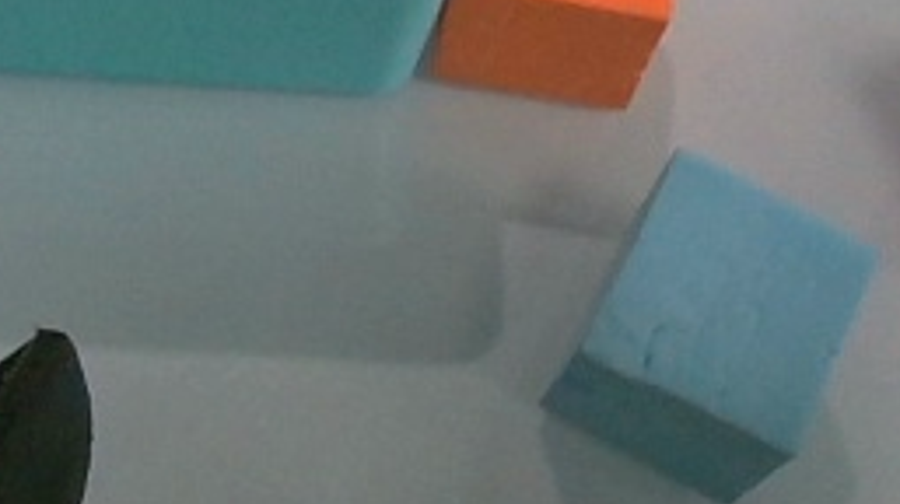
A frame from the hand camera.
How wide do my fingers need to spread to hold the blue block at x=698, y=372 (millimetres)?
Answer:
Around 56 mm.
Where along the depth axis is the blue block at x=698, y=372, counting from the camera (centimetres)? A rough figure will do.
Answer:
Around 33 cm.
